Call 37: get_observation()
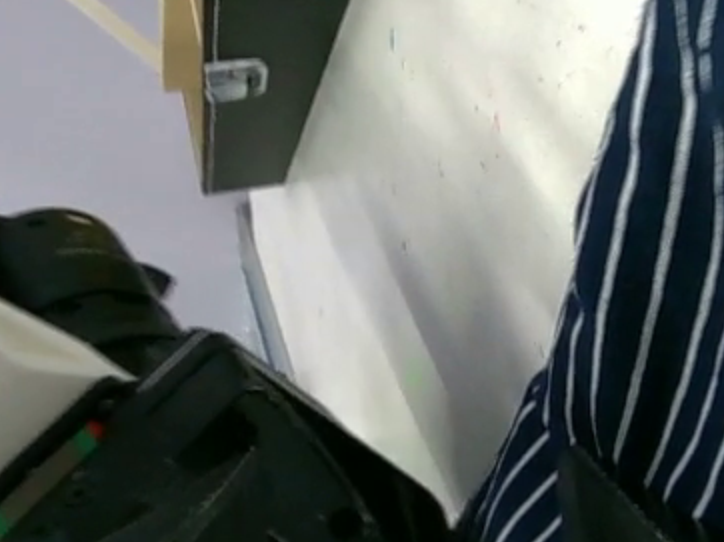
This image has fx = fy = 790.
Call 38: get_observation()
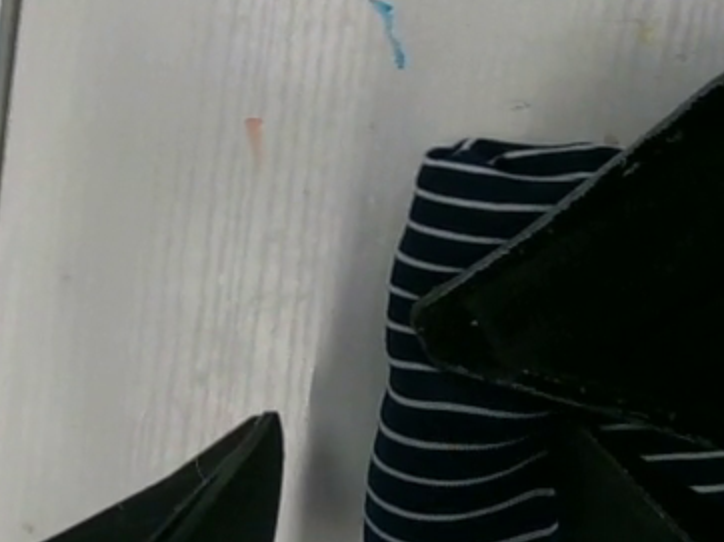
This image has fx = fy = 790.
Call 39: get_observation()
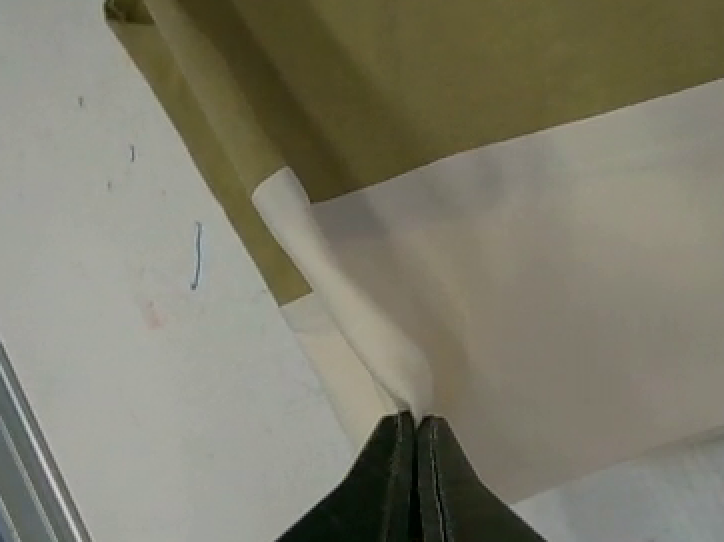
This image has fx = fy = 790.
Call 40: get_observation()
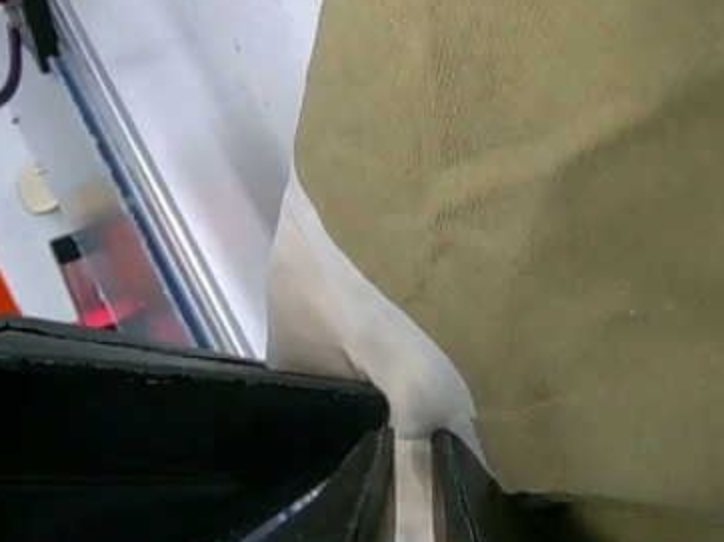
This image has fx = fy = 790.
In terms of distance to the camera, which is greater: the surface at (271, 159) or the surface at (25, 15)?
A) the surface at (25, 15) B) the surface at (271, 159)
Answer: A)
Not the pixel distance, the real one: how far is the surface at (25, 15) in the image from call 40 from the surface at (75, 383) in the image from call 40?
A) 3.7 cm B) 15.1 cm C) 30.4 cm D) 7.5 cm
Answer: C)
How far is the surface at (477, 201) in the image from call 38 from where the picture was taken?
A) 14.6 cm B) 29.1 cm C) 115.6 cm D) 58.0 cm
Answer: A)
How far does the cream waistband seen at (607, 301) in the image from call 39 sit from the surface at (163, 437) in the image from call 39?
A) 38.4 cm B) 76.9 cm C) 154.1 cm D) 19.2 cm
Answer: D)
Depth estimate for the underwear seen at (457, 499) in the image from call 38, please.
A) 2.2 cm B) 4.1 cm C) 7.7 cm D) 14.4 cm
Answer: D)
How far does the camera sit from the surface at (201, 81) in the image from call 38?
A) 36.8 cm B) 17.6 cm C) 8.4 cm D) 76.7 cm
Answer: B)
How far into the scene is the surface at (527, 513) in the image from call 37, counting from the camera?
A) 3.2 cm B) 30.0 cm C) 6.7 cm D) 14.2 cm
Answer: D)
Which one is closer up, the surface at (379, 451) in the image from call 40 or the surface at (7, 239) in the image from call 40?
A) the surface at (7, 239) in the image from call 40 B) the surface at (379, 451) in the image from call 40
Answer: B)
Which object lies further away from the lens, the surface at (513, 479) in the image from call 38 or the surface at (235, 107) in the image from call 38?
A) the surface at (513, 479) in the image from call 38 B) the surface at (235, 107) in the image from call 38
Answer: B)
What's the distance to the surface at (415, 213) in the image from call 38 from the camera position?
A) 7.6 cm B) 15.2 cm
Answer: B)
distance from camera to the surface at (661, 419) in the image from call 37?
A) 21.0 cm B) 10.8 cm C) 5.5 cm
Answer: B)
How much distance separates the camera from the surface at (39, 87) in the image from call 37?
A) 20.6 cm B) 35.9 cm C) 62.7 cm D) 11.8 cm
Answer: C)
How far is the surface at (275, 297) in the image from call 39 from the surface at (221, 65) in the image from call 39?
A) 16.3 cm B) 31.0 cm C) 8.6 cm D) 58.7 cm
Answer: C)
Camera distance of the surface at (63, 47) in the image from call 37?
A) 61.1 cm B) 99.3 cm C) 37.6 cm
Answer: A)
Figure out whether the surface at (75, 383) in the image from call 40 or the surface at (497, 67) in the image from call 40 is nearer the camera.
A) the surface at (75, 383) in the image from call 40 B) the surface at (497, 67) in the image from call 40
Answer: B)
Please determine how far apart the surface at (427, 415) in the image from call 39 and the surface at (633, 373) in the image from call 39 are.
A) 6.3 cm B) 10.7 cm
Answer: A)
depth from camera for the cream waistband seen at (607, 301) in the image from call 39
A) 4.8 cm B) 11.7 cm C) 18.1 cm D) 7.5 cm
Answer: C)
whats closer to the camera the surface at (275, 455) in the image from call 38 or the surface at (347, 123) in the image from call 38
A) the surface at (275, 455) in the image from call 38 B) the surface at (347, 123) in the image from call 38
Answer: A)
